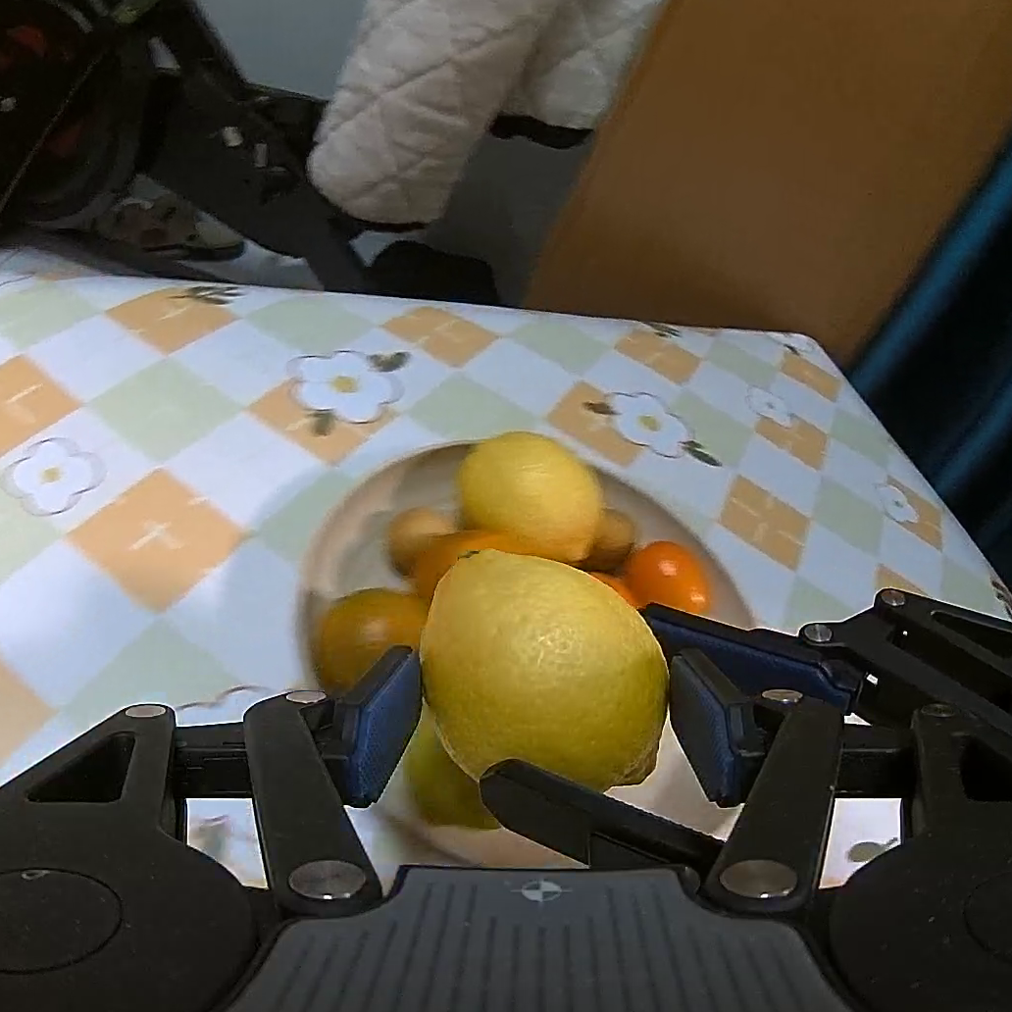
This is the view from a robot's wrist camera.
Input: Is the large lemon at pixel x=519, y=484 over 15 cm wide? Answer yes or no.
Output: No
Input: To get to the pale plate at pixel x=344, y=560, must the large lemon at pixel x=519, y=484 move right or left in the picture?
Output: Left
